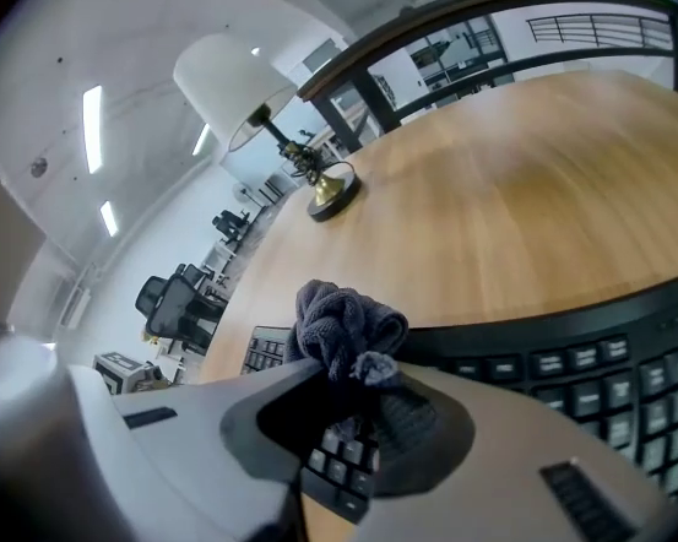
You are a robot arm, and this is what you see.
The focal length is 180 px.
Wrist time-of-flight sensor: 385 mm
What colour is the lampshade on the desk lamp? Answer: The lampshade is white.
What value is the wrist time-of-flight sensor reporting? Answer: 385 mm
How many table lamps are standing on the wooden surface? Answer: Just one.
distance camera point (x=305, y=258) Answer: 30.7 cm
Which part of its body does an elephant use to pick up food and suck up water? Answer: An elephant uses its trunk.
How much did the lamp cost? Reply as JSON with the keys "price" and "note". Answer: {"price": null, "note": "The photo doesn't show what the lamp cost, so I can't tell."}
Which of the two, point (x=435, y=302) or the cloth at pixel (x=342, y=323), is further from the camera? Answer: Point (x=435, y=302)
